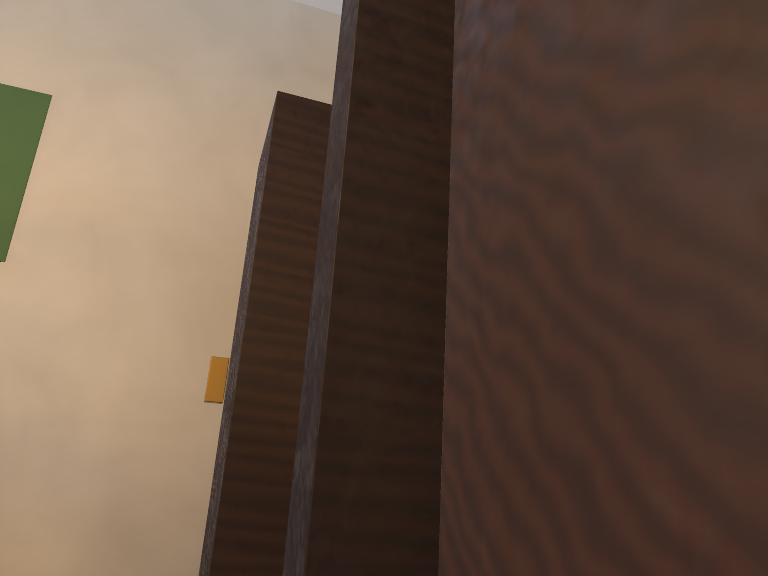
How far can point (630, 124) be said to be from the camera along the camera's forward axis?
23.3cm

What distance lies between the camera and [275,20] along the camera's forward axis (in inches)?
81.00

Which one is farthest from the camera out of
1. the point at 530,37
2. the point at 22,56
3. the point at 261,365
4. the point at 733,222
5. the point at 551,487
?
the point at 22,56

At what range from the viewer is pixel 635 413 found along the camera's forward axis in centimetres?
20.6

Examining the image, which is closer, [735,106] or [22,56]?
[735,106]

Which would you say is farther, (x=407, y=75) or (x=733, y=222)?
(x=407, y=75)

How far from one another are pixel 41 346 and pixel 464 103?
5.055 feet

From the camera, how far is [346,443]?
589 millimetres

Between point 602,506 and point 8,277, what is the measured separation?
176.1 cm

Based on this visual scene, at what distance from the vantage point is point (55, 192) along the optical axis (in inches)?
64.66

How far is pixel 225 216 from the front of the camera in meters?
1.80

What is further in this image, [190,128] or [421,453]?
[190,128]

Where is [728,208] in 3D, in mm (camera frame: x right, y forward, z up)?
(115, 181, 27)

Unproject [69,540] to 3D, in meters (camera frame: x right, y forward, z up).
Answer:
(-0.827, 1.430, -0.664)

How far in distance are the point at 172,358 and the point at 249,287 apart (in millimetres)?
534

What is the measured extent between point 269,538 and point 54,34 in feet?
5.59

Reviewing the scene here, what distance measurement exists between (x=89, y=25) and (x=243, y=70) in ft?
1.66

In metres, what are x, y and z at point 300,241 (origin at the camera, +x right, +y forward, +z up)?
(-0.204, 1.326, 0.113)

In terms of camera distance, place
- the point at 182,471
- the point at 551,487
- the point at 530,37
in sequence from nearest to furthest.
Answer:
the point at 551,487
the point at 530,37
the point at 182,471

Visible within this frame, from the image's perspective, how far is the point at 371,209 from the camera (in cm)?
67.4

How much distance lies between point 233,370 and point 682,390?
1.28 metres

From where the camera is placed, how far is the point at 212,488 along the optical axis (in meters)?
1.45

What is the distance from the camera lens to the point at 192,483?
155.9 cm
